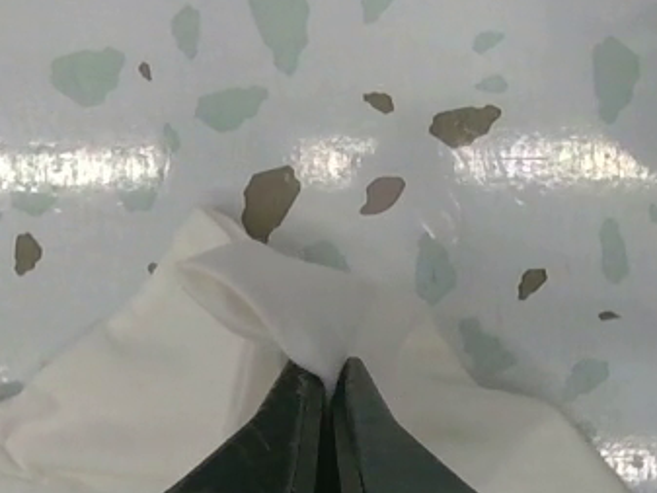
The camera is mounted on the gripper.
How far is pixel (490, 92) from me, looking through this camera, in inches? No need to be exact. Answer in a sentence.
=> The z-distance from the camera to pixel (490, 92) is 8 in.
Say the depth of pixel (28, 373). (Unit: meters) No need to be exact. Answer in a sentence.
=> From the lens, pixel (28, 373) is about 0.23 m away.
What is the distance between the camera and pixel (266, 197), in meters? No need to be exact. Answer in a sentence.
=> Relative to the camera, pixel (266, 197) sits at a depth of 0.22 m.
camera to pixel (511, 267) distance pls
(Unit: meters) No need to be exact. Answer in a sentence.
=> In camera coordinates, pixel (511, 267) has a depth of 0.21 m.
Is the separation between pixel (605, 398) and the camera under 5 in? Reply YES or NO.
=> NO.
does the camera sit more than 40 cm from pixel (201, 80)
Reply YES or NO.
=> NO.
